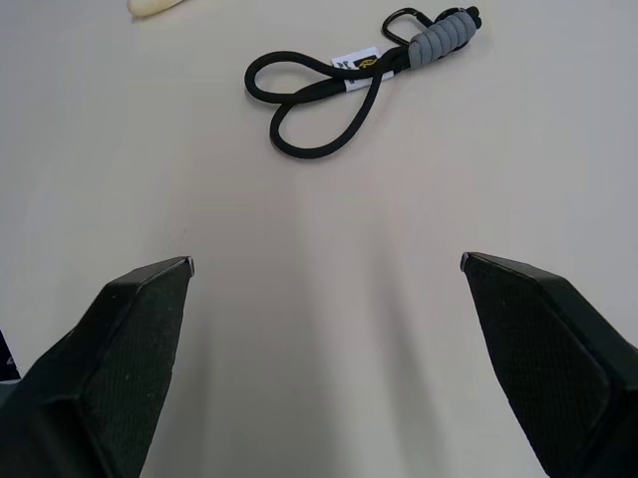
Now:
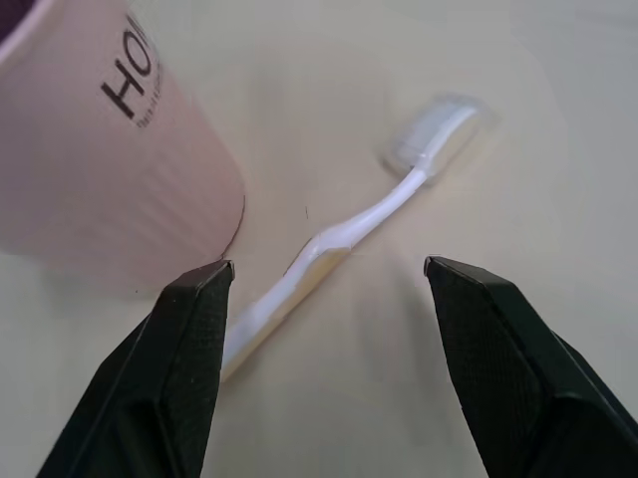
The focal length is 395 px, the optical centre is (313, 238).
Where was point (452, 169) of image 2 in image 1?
out of view
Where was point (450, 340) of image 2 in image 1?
on the gripper
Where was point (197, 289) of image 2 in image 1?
on the gripper
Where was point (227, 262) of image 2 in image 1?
on the gripper
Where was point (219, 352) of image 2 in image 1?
on the gripper
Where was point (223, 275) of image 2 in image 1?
on the gripper
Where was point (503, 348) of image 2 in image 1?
on the gripper
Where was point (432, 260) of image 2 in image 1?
on the gripper
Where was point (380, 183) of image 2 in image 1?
out of view
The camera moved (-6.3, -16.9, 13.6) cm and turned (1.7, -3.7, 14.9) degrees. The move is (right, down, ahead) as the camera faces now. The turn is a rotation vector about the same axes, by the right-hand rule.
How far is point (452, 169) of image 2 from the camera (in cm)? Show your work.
Match in image 1: out of view, so can't triangulate
Estimated depth ~ 14.5 cm
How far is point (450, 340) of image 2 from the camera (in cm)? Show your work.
Match in image 1: it moves with the camera, so can't triangulate
Estimated depth ~ 8.7 cm
